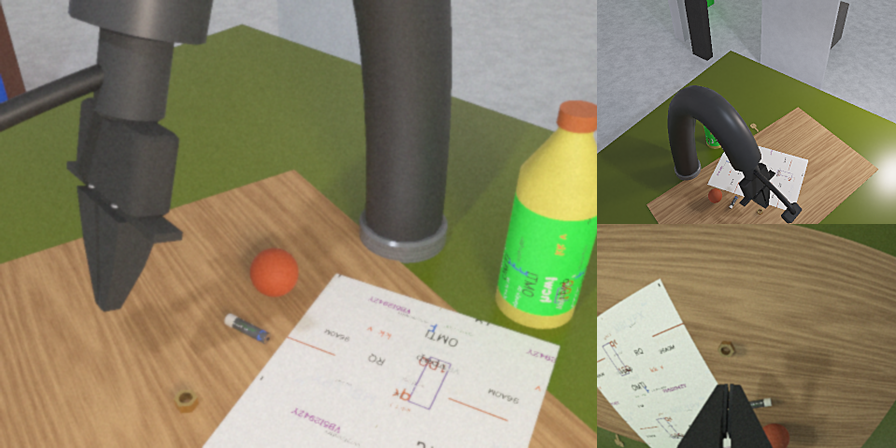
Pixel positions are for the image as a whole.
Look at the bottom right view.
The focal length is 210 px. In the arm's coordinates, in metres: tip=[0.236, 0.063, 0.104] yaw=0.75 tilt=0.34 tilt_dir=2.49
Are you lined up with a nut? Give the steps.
Nut: at (723, 352)
Where the gripper would land: (743, 318)
Gap right in the image ≈ -0.022 m
Gap up in the image ≈ -0.040 m
Image right, in the arm's axes = (cos(yaw), sin(yaw)) = (cos(0.75), sin(0.75)) = (0.732, 0.682)
Image up, in the arm's axes = (-sin(yaw), cos(yaw)) = (-0.682, 0.732)
Move = gap right * image right + gap up * image up = -0.022 * (0.732, 0.682) + (-0.040) * (-0.682, 0.732) = (0.011, -0.044) m
Goal = tip + move = (0.236, 0.063) + (0.011, -0.044) = (0.247, 0.019) m
Length of the move = sqrt(0.011^2 + (-0.044)^2) = 0.045 m
Lined up (within 0.02 m)? 0.045 >= 0.02, so no
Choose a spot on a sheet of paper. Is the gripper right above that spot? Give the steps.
Sheet of paper: at (646, 367)
Where the gripper would land: (743, 318)
Gap right in the image ≈ -0.128 m
Gap up in the image ≈ -0.072 m
Image right, in the arm's axes = (cos(yaw), sin(yaw)) = (cos(0.75), sin(0.75)) = (0.732, 0.682)
Image up, in the arm's axes = (-sin(yaw), cos(yaw)) = (-0.682, 0.732)
Move = gap right * image right + gap up * image up = -0.128 * (0.732, 0.682) + (-0.072) * (-0.682, 0.732) = (-0.045, -0.140) m
Goal = tip + move = (0.236, 0.063) + (-0.045, -0.140) = (0.191, -0.077) m
Length of the move = sqrt((-0.045)^2 + (-0.140)^2) = 0.147 m
Lined up (within 0.02 m)? 0.147 >= 0.02, so no
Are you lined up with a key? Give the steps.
Key: at (618, 441)
Where the gripper would land: (743, 318)
Gap right in the image ≈ -0.268 m
Gap up in the image ≈ -0.282 m
Image right, in the arm's axes = (cos(yaw), sin(yaw)) = (cos(0.75), sin(0.75)) = (0.732, 0.682)
Image up, in the arm's axes = (-sin(yaw), cos(yaw)) = (-0.682, 0.732)
Move = gap right * image right + gap up * image up = -0.268 * (0.732, 0.682) + (-0.282) * (-0.682, 0.732) = (-0.004, -0.389) m
Goal = tip + move = (0.236, 0.063) + (-0.004, -0.389) = (0.232, -0.326) m
Length of the move = sqrt((-0.004)^2 + (-0.389)^2) = 0.389 m
Lined up (within 0.02 m)? 0.389 >= 0.02, so no
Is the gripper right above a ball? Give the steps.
Ball: at (777, 437)
Where the gripper would land: (743, 318)
Gap right in the image ≈ 0.048 m
Gap up in the image ≈ -0.151 m
Image right, in the arm's axes = (cos(yaw), sin(yaw)) = (cos(0.75), sin(0.75)) = (0.732, 0.682)
Image up, in the arm's axes = (-sin(yaw), cos(yaw)) = (-0.682, 0.732)
Move = gap right * image right + gap up * image up = 0.048 * (0.732, 0.682) + (-0.151) * (-0.682, 0.732) = (0.138, -0.078) m
Goal = tip + move = (0.236, 0.063) + (0.138, -0.078) = (0.374, -0.015) m
Length of the move = sqrt(0.138^2 + (-0.078)^2) = 0.159 m
Lined up (within 0.02 m)? 0.159 >= 0.02, so no
